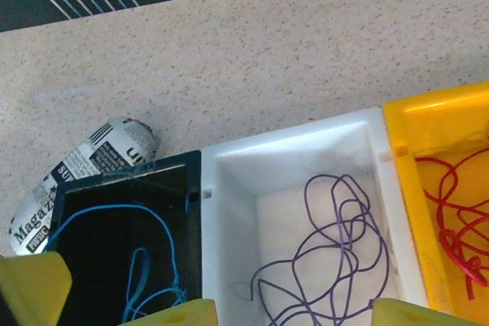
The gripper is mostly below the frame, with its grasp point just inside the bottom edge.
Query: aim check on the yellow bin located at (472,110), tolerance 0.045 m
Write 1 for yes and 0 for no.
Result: 0
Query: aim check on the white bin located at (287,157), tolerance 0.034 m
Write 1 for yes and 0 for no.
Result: 1
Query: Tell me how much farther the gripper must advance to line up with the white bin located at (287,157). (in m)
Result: 0.153 m.
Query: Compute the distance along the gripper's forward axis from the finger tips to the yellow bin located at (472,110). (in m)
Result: 0.140 m.
